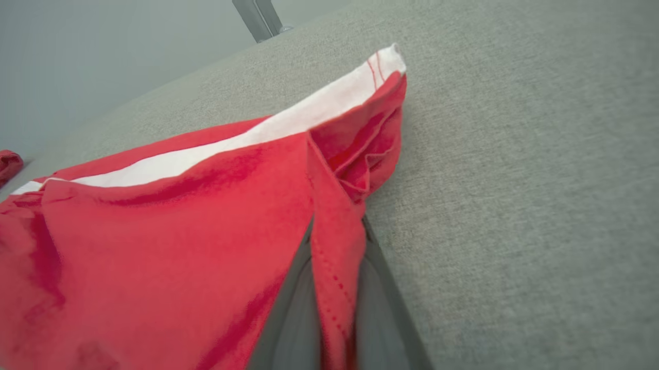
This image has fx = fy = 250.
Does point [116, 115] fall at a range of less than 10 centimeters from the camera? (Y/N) N
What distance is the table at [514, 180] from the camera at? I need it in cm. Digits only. 11.2
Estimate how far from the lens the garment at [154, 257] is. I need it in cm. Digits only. 13.6
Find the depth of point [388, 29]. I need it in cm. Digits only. 20.7
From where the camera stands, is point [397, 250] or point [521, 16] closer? point [397, 250]
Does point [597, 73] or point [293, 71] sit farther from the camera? point [293, 71]
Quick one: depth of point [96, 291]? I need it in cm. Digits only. 13.6
